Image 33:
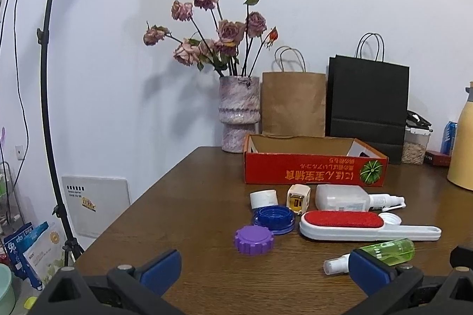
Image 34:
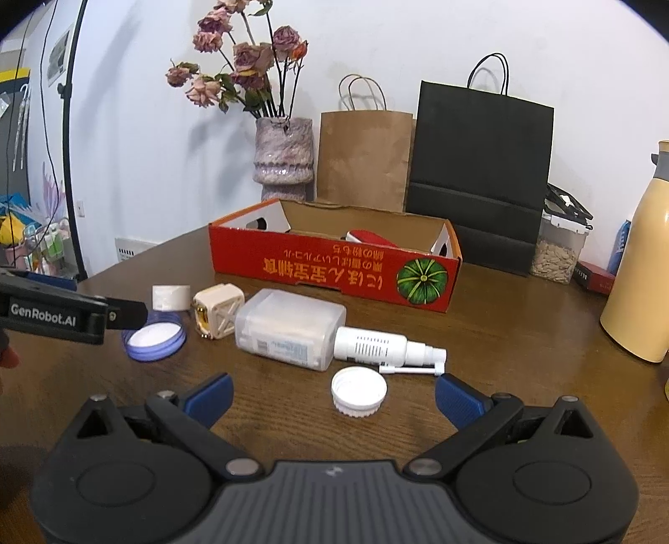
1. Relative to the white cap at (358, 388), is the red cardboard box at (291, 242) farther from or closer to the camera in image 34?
Farther.
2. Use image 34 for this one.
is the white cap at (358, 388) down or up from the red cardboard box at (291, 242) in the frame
Down.
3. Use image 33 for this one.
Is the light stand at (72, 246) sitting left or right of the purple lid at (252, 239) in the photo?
Left.
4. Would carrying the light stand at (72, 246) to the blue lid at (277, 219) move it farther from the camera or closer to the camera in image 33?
Closer.
